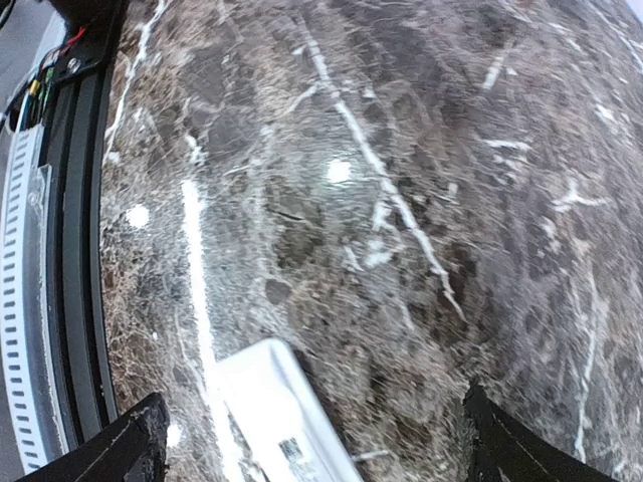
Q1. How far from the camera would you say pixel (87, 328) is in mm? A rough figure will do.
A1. About 209 mm

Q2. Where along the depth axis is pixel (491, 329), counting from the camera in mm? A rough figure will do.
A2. About 199 mm

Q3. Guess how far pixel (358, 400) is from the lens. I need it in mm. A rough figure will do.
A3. About 194 mm

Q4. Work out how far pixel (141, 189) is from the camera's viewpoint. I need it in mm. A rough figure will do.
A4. About 231 mm

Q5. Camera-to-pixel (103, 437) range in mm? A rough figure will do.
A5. About 63 mm

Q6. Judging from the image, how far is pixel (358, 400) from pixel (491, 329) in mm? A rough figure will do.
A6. About 98 mm

